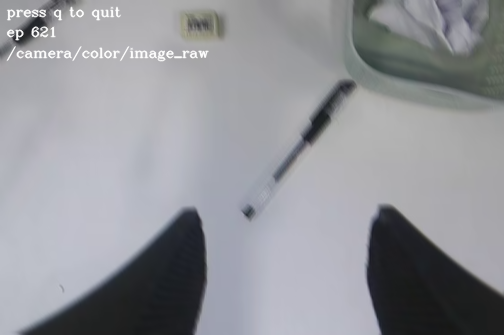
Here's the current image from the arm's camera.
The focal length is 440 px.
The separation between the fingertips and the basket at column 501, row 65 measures 33 centimeters.
